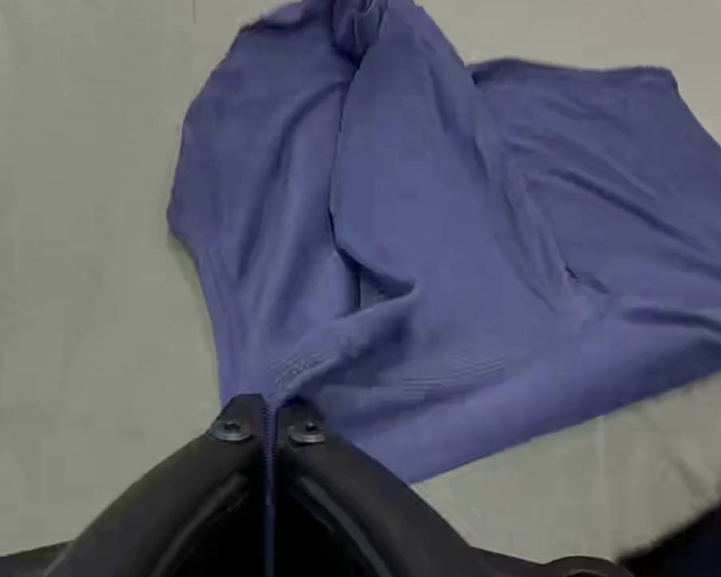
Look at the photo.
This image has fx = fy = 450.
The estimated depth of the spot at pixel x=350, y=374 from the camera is 0.240 m.
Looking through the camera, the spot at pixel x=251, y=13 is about 0.398 m away.
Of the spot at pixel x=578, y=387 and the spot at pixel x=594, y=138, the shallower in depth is the spot at pixel x=578, y=387.
